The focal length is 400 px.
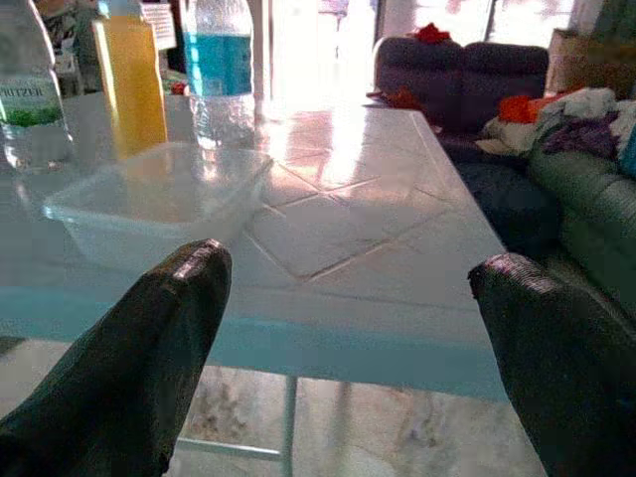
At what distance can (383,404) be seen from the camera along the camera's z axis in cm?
102.0

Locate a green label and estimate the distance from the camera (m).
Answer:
[28,95], 0.384 m

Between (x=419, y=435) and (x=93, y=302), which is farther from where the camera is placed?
(x=419, y=435)

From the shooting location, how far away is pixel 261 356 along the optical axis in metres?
0.225

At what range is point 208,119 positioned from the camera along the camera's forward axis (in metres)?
0.431

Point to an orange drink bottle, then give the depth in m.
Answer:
[130, 84], 0.386 m

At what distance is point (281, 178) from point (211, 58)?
0.137 metres

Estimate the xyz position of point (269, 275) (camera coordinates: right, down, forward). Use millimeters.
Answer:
(-31, 26, 259)

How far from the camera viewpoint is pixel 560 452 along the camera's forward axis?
0.070 metres

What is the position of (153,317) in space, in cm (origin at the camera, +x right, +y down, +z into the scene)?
(-2.7, 1.4, 6.6)

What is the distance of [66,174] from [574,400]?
18.61 inches

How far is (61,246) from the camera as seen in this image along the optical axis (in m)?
0.276

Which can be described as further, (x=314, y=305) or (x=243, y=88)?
(x=243, y=88)

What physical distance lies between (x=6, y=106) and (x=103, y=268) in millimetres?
244

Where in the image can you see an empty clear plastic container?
(160,198)

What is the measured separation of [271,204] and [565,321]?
0.315 meters

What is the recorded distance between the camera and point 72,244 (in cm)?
27.9

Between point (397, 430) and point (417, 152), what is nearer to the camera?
point (417, 152)

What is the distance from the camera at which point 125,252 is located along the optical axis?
25.1 centimetres

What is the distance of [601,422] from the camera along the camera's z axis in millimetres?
61
